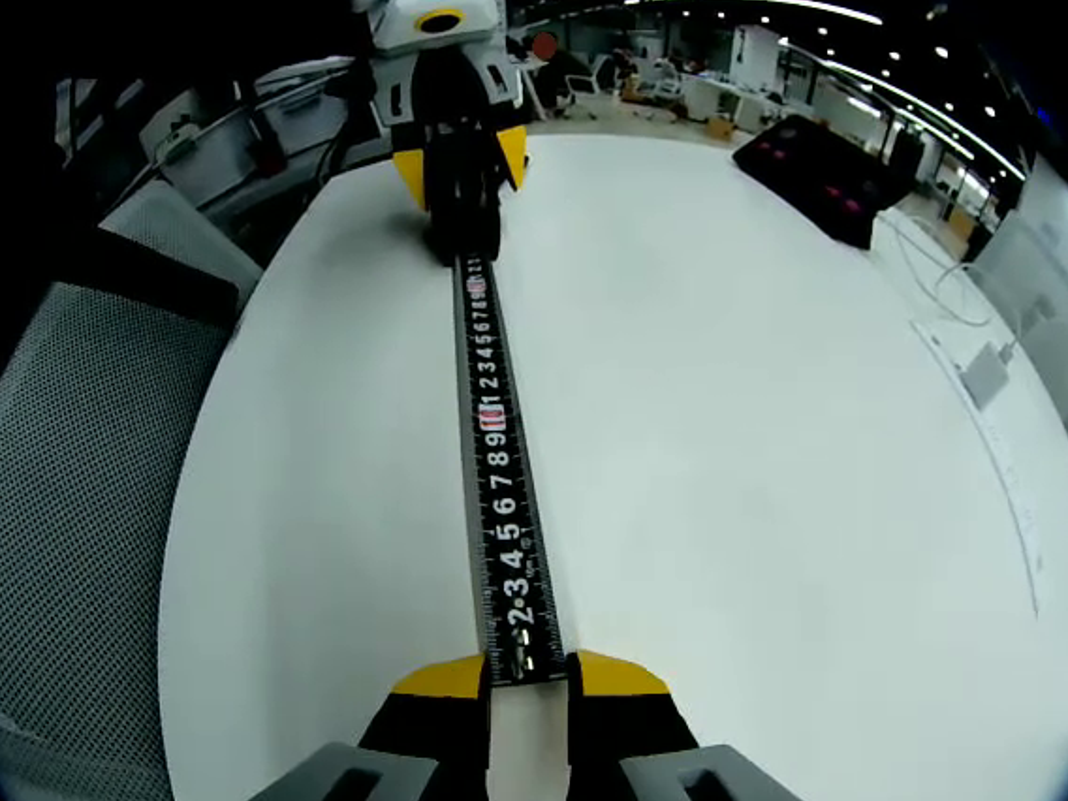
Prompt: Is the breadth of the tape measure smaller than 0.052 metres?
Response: yes

